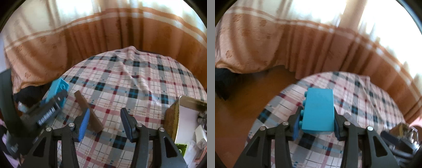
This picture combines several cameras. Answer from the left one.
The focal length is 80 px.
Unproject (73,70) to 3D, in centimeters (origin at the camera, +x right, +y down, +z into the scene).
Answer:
(-10.3, -6.1, 24.3)

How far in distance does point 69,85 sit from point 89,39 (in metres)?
0.678

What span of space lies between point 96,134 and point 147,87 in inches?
5.86

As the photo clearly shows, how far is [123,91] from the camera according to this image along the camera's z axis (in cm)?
17.5

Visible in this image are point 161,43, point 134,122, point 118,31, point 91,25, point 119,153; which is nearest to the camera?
point 134,122

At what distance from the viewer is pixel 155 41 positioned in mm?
317

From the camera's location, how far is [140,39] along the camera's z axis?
373mm

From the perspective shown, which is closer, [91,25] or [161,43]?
[161,43]

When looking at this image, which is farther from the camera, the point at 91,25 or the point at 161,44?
the point at 91,25

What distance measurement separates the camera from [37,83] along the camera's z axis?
27.82 inches

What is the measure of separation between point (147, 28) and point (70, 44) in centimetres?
99.2

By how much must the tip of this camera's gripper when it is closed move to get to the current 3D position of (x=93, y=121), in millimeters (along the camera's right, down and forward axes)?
(-22, 23, 6)

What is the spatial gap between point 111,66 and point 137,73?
0.249 feet

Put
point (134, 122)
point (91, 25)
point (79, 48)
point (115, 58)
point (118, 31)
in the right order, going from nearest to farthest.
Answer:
1. point (134, 122)
2. point (115, 58)
3. point (118, 31)
4. point (91, 25)
5. point (79, 48)

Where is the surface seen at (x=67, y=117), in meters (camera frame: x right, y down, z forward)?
(-0.085, 0.066, 0.158)

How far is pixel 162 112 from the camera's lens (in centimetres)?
12.7

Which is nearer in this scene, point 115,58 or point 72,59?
point 115,58

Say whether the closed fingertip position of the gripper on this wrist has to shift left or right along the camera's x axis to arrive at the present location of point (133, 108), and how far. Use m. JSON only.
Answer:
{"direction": "right", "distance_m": 0.056}

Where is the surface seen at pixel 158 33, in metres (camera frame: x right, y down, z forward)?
(0.293, -0.297, 0.270)

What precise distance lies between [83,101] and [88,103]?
16 millimetres

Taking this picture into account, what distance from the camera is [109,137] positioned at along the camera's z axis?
12.5 cm

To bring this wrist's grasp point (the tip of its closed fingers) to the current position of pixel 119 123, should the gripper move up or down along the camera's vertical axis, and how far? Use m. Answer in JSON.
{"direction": "down", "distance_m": 0.027}

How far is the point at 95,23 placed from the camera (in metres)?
0.460

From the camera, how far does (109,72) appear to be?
0.704 feet

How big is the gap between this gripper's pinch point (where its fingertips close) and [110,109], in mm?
30

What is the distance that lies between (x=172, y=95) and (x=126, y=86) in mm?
124

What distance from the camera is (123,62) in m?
0.225
